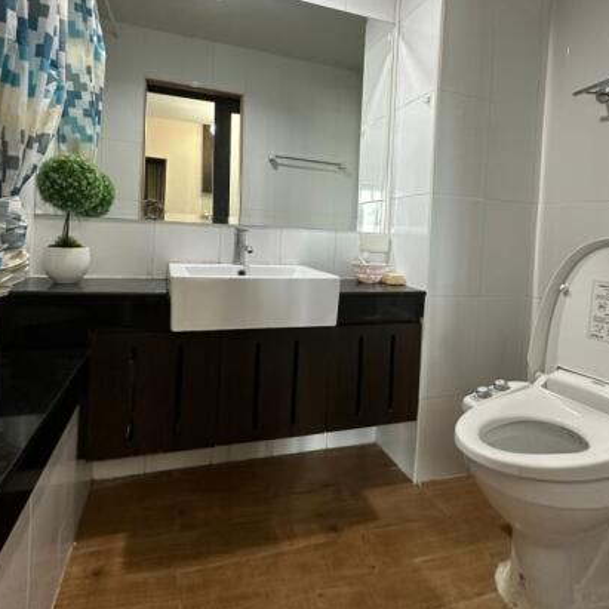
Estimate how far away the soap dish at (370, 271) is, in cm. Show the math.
Opposite edges: (352, 268), (388, 268)
Physical size ≈ 15.2 cm
Apparent size = 388 - 352 = 36 px
Focal length ≈ 440 px
Distance from the camera = focal length × physical size / apparent size = 440 × 15.2 / 36 = 185.8 cm
